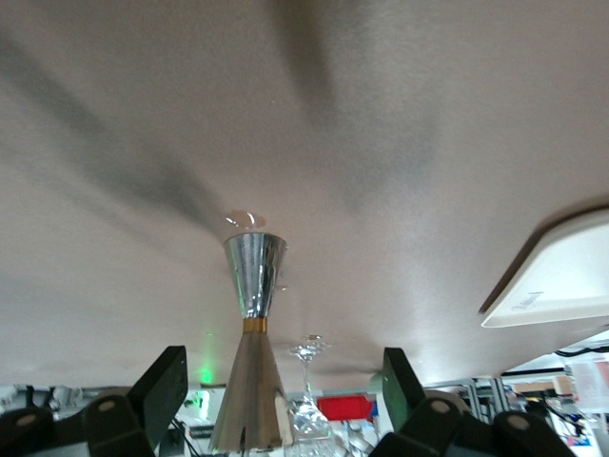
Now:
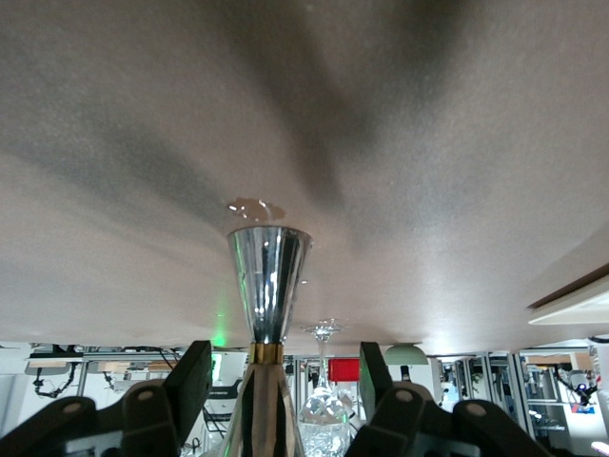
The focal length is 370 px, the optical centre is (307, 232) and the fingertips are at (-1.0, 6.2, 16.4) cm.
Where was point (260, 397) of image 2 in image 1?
[252, 370]
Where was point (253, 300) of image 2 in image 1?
[243, 286]
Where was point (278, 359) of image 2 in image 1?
[263, 330]
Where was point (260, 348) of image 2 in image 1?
[249, 323]
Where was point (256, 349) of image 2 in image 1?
[247, 329]
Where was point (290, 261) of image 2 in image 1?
[271, 257]
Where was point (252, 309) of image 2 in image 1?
[243, 294]
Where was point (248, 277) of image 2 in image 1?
[240, 272]
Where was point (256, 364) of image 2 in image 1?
[246, 334]
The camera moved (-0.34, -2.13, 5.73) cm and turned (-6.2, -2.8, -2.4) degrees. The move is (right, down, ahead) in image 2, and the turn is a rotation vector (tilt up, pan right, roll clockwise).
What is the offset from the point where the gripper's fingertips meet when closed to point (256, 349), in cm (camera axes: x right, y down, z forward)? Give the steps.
Match in image 1: (247, 329)
Lens distortion: small
Corrected for the turn = (247, 329) rotated by (6.2, 2.8, 2.4) degrees = (263, 285)
Parallax in y = 285 − 349 = -64 px
Pixels from centre = 285 − 232 = 53 px
Depth = (focal length × move down − pixels from centre × move ahead) ÷ parallax = (370 × (-2.13) − 53 × 5.73) ÷ (-64) = (-788.1 − 303.69) ÷ (-64) = -1091.79 ÷ (-64) = 17.1 cm
Right of the camera = (x − centre x) × depth ÷ focal length = (256 − 307) × 17.1 ÷ 370 = -2.4 cm
Down from the camera = (y − centre y) × depth ÷ focal length = (349 − 232) × 17.1 ÷ 370 = 5.4 cm
Offset = (right, down, depth) − fingertips = (-2.4, 5.4, 17.1) − (-1.0, 6.2, 16.4) = (-1.4, -0.8, 0.7) cm
Between the fingers? maybe
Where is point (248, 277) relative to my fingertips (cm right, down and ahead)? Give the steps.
Match in image 1: (240, 272)
Lens distortion: small
Corrected for the turn = (240, 272) rotated by (6.2, 2.8, 2.4) degrees = (258, 229)
Parallax in y = 229 − 277 = -48 px
Pixels from centre = 229 − 232 = -3 px
Depth = (focal length × move down − pixels from centre × move ahead) ÷ parallax = (370 × (-2.13) − (-3) × 5.73) ÷ (-48) = (-788.1 − (-17.19)) ÷ (-48) = -770.91 ÷ (-48) = 16.1 cm
Right of the camera = (x − centre x) × depth ÷ focal length = (248 − 307) × 16.1 ÷ 370 = -2.6 cm
Down from the camera = (y − centre y) × depth ÷ focal length = (277 − 232) × 16.1 ÷ 370 = 2.0 cm
Offset = (right, down, depth) − fingertips = (-2.6, 2.0, 16.1) − (-1.0, 6.2, 16.4) = (-1.6, -4.2, -0.3) cm
Between the fingers? no
